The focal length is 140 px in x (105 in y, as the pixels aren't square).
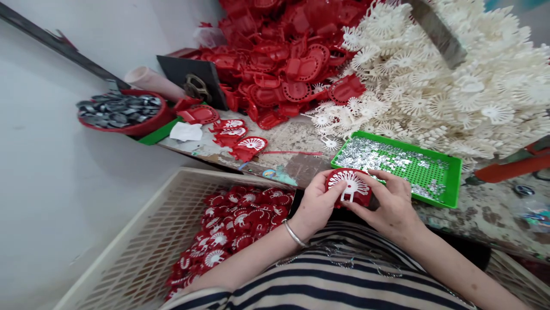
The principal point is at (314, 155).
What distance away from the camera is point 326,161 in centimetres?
35.0

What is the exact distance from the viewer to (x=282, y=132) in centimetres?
41.9

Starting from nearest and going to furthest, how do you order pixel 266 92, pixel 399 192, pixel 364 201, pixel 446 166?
pixel 399 192, pixel 364 201, pixel 446 166, pixel 266 92

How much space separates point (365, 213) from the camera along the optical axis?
0.214 m

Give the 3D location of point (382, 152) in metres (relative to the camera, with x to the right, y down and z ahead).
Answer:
(0.171, -0.009, 0.345)

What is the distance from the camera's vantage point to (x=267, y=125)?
441mm

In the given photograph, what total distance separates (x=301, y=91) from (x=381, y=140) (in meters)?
0.291

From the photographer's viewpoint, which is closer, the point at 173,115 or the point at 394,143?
the point at 394,143

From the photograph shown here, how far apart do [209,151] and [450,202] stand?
0.598 m

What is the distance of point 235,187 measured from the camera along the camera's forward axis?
0.900m

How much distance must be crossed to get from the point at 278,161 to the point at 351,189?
208mm

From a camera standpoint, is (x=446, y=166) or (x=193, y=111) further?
(x=193, y=111)

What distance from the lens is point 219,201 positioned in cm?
83.3

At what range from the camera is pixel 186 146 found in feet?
1.364

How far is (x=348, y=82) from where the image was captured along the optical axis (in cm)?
36.5

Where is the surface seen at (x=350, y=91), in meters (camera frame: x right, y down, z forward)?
(0.098, -0.232, 0.375)

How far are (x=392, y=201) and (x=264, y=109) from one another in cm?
50.3

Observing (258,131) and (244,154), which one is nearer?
(244,154)

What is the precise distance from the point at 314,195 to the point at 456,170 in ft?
1.027

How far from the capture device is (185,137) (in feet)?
1.350

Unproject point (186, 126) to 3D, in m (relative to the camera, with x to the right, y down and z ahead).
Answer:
(-0.389, -0.113, 0.413)

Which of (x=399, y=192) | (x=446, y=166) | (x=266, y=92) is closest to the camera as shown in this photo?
(x=399, y=192)

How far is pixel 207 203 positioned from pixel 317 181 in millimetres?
984
